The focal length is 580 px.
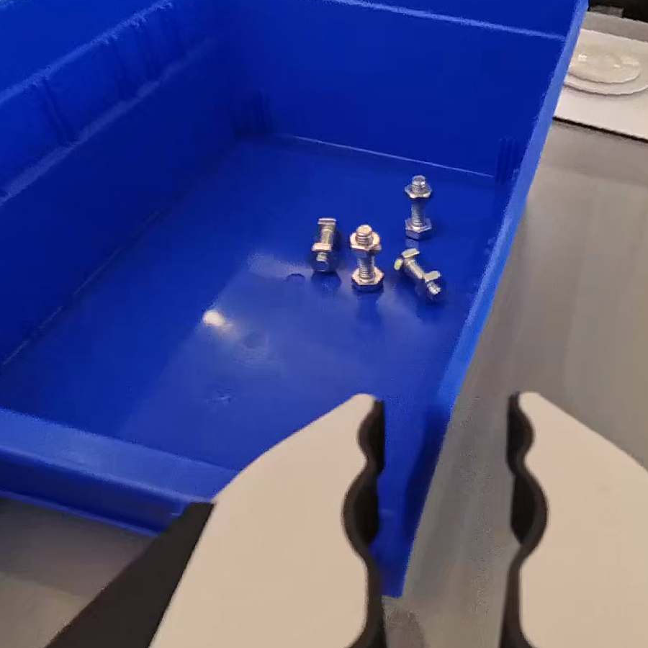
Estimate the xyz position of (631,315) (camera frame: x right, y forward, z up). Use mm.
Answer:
(155, 272, 5)

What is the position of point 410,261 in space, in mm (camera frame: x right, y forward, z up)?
(45, 292, 28)

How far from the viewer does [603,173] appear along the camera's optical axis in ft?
1.21

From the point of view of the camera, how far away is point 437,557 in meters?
0.19

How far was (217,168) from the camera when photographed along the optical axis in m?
0.39

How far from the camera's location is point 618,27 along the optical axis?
546 mm

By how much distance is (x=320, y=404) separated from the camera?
246 millimetres

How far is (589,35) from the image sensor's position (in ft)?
1.70

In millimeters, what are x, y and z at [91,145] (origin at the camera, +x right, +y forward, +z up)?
(-98, 313, 74)

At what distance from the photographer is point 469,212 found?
1.120 feet

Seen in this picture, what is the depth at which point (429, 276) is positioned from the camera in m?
0.28

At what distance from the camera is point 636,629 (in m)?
0.06
